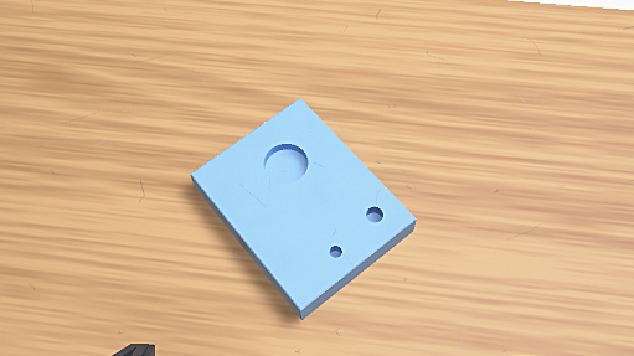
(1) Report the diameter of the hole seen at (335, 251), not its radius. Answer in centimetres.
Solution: 0.6
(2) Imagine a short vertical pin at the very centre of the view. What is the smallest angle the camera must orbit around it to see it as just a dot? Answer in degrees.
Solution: 26
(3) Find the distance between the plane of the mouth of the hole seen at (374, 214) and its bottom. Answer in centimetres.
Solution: 0.7
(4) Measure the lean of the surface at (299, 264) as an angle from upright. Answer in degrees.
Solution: 90
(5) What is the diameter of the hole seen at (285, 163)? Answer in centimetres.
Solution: 2.1
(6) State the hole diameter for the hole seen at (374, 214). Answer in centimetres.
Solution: 0.8
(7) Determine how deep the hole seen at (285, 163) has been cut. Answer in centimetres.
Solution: 0.6
